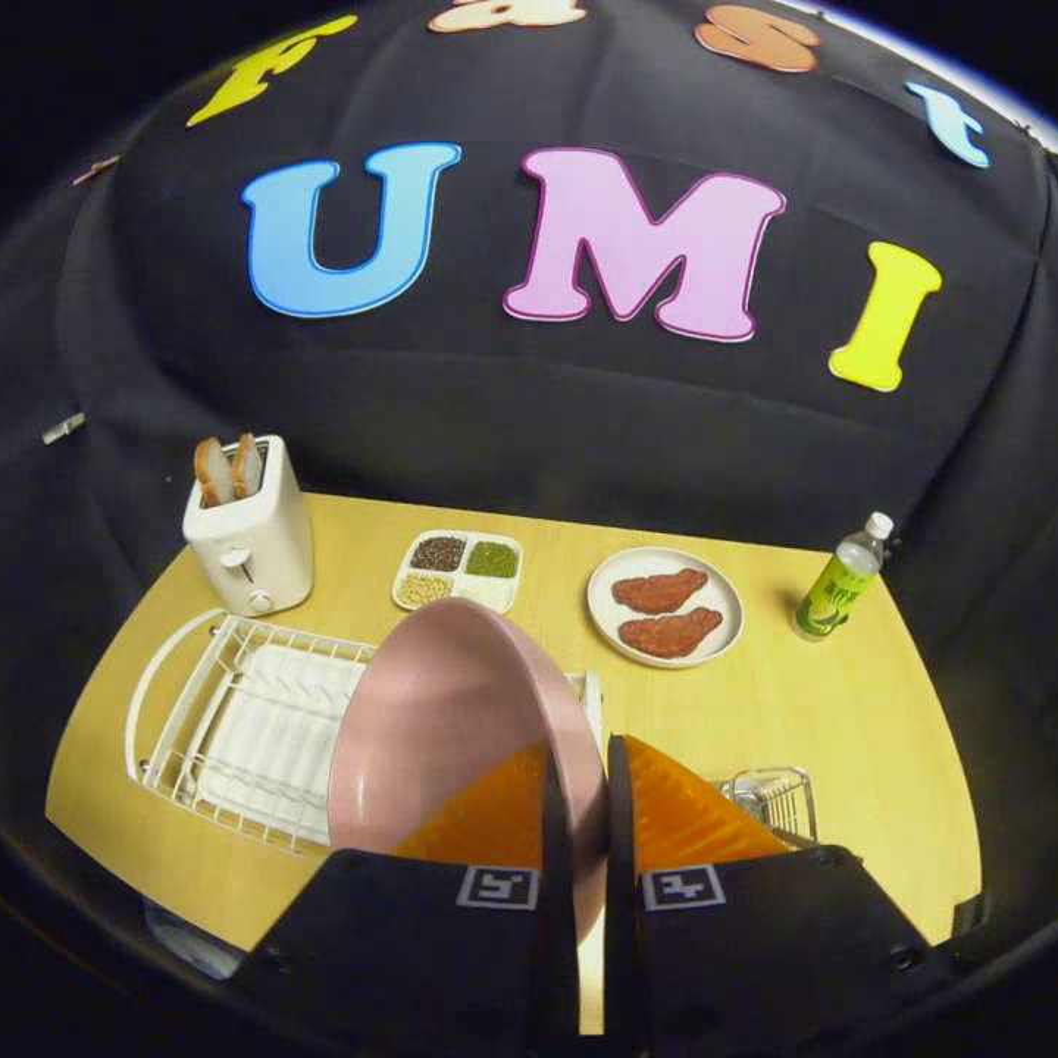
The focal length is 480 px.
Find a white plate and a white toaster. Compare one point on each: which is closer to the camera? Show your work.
White plate: pixel (647, 560), depth ≈ 64.4 cm
White toaster: pixel (249, 534), depth ≈ 40.8 cm
Depths: 40.8 < 64.4
Closer: white toaster
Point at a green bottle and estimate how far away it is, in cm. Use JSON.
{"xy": [855, 560], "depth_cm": 50.2}
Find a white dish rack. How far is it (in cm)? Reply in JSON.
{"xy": [235, 766], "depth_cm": 31.7}
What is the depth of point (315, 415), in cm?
64.2
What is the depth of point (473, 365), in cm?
61.8
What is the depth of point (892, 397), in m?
0.691
